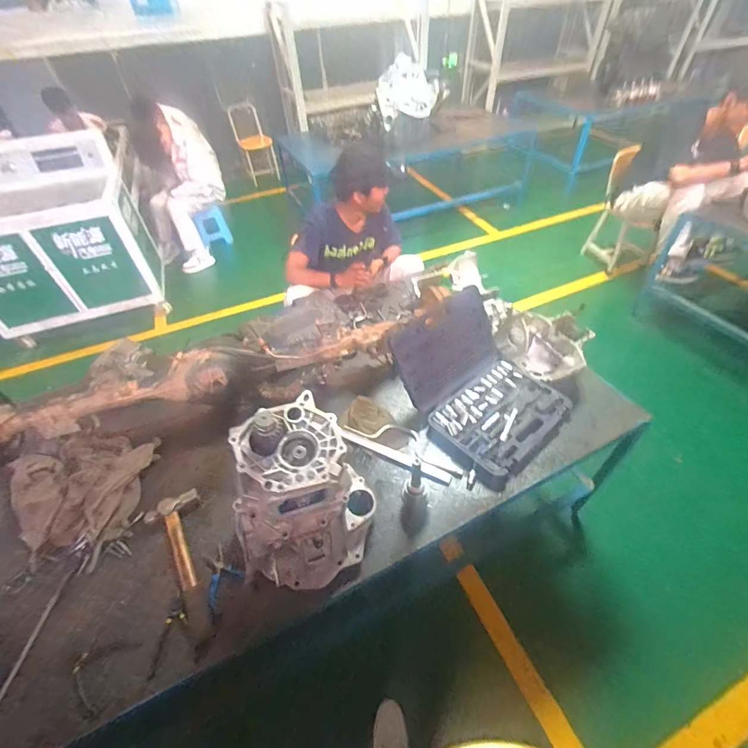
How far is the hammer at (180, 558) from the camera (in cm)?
87.4
